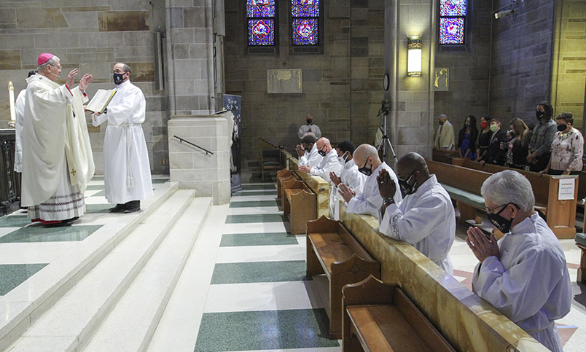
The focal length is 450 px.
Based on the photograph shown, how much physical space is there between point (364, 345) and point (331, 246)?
5.86 feet

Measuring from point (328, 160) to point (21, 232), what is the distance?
415 centimetres

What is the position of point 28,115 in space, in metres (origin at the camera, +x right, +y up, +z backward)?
(-2.55, 0.58, -4.38)

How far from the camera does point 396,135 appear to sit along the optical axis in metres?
9.98

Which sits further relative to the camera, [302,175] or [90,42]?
[90,42]

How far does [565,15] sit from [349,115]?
20.1ft

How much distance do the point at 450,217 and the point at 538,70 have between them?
10.3 metres

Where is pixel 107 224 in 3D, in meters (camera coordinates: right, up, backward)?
(-1.92, -0.50, -4.71)

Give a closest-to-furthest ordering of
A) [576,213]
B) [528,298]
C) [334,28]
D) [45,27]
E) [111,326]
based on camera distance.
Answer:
[528,298]
[111,326]
[576,213]
[45,27]
[334,28]

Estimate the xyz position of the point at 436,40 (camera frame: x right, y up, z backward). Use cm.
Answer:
(440, 414, -1389)

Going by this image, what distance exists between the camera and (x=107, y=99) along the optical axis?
16.5ft

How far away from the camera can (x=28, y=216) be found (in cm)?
469

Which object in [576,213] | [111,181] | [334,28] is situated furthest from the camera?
[334,28]

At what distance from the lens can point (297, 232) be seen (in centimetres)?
625

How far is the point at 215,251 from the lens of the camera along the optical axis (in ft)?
18.1

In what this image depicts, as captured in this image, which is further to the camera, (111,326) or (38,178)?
(38,178)

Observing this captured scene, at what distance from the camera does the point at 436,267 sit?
2397mm

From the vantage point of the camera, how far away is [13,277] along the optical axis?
3206 mm

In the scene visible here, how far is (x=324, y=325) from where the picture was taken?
11.5 feet

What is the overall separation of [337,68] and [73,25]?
757cm

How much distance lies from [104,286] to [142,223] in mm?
2122

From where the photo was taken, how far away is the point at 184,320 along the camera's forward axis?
359cm

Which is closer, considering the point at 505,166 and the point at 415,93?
the point at 505,166
